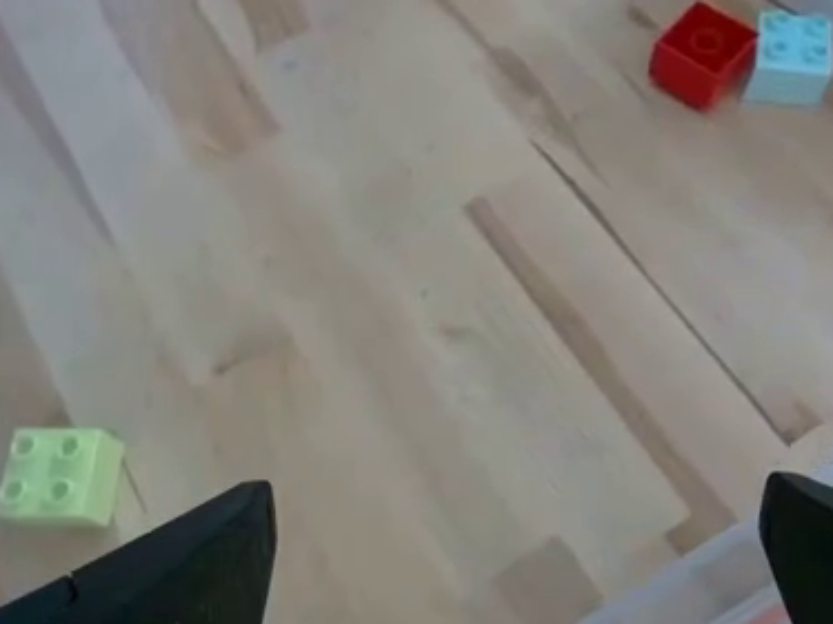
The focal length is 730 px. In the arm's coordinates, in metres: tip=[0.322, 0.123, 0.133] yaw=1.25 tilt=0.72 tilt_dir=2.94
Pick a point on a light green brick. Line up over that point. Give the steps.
Light green brick: at (63, 458)
Where the gripper would land: (547, 602)
Error right in the picture ≈ -0.165 m
Error up in the picture ≈ 0.046 m
Picture right, in the arm's axes = (cos(yaw), sin(yaw)) = (cos(1.25), sin(1.25)) = (0.315, 0.949)
Picture up, in the arm's axes = (-sin(yaw), cos(yaw)) = (-0.949, 0.315)
Move = error right × picture right + error up × picture up = -0.165 × (0.315, 0.949) + 0.046 × (-0.949, 0.315) = (-0.096, -0.142) m
Goal = tip + move = (0.322, 0.123) + (-0.096, -0.142) = (0.226, -0.019) m
Distance to move = √((-0.096)² + (-0.142)²) = 0.171 m
Lined up to begin with (within 0.02 m)? 0.171 ≥ 0.02, so no
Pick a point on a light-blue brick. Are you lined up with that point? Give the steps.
Light-blue brick: at (794, 65)
Where the gripper would land: (547, 602)
Error right in the picture ≈ 0.111 m
Error up in the picture ≈ 0.214 m
Picture right, in the arm's axes = (cos(yaw), sin(yaw)) = (cos(1.25), sin(1.25)) = (0.315, 0.949)
Picture up, in the arm's axes = (-sin(yaw), cos(yaw)) = (-0.949, 0.315)
Move = error right × picture right + error up × picture up = 0.111 × (0.315, 0.949) + 0.214 × (-0.949, 0.315) = (-0.168, 0.173) m
Goal = tip + move = (0.322, 0.123) + (-0.168, 0.173) = (0.154, 0.296) m
Distance to move = √((-0.168)² + 0.173²) = 0.241 m
Lined up (within 0.02 m)? 0.241 ≥ 0.02, so no
